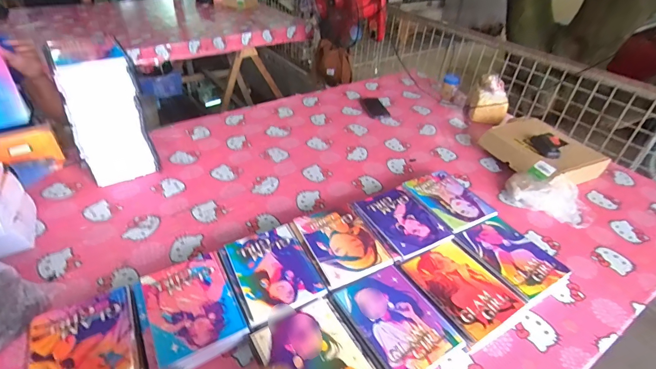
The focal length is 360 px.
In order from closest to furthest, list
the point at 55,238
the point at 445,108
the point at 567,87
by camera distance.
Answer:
the point at 55,238
the point at 567,87
the point at 445,108

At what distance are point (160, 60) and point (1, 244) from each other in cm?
158.4

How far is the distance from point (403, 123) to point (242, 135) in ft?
1.968

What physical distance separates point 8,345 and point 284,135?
2.844 ft

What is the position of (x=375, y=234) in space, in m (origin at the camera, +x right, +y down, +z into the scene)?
(0.110, 0.115, 0.821)

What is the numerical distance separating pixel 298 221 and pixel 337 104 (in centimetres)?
74.9

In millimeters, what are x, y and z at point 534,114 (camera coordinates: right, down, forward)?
(859, -290, 1478)

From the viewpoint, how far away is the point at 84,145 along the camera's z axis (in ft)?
2.990

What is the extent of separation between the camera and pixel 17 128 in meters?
0.967

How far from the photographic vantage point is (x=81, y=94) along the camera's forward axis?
854 millimetres

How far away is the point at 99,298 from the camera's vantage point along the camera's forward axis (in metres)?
0.662

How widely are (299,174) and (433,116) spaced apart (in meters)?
0.659

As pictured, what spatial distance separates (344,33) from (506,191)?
1.473 m

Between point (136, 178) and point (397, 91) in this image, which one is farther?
point (397, 91)

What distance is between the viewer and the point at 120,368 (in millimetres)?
560

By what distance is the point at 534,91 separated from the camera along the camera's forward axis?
55.64 inches

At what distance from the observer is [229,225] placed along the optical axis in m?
0.877

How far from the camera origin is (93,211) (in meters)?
0.896

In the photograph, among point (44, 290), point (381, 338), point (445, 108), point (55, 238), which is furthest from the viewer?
point (445, 108)

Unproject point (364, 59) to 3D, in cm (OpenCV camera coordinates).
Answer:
(22.4, -76.7, 218.9)

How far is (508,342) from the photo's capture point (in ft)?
2.184

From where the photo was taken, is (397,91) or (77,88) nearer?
(77,88)

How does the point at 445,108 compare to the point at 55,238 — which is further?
the point at 445,108
